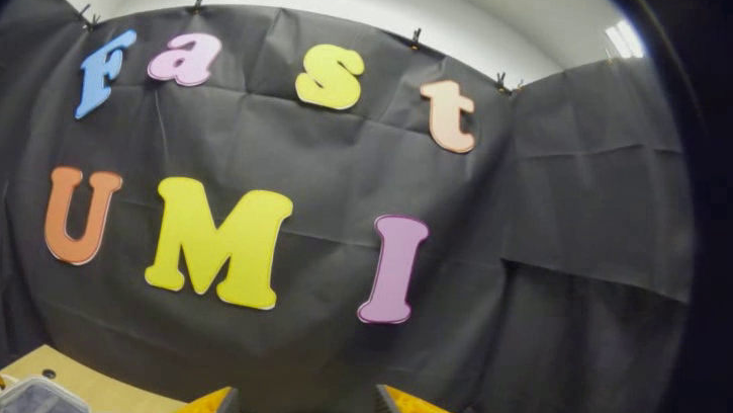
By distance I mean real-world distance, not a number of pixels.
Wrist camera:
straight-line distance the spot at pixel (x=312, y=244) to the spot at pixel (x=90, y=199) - 630 mm
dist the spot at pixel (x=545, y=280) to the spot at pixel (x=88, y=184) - 1376 mm
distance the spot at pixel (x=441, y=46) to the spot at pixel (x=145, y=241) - 1255 mm
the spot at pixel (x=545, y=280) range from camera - 861 mm
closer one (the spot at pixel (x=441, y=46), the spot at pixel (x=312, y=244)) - the spot at pixel (x=312, y=244)
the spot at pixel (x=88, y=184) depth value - 619 mm
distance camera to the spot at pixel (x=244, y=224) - 697 mm
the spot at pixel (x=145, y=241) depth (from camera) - 626 mm
